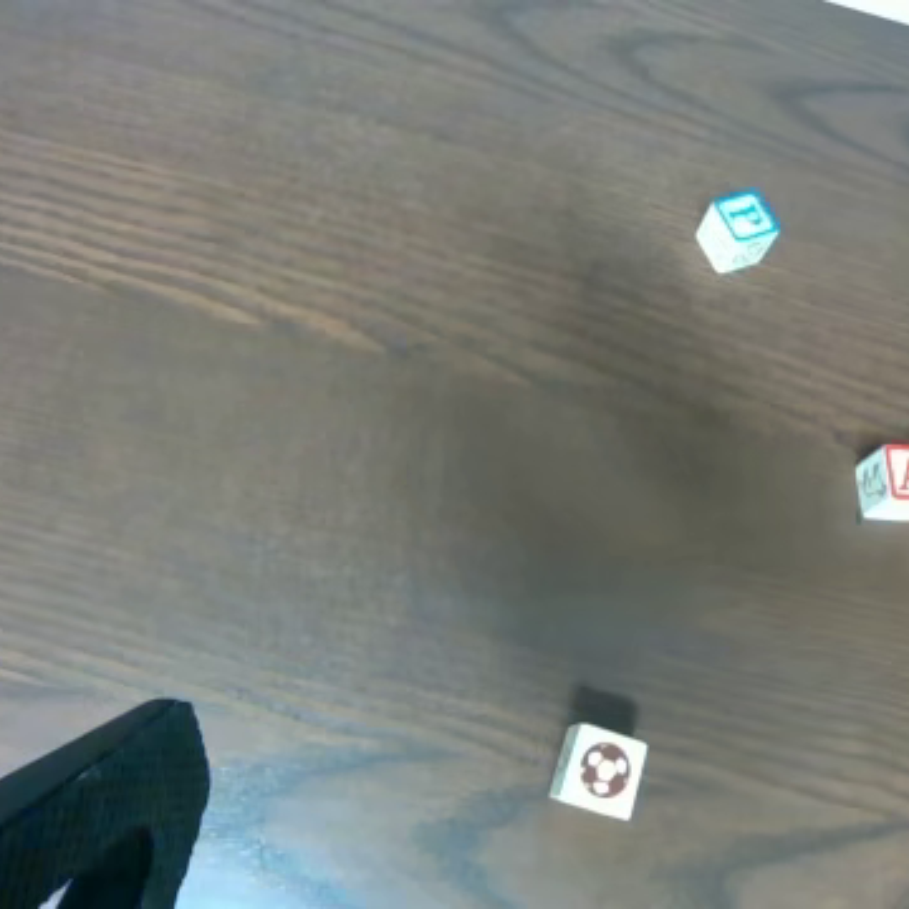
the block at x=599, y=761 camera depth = 33.2 centimeters
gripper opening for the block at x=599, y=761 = 3.4 centimeters
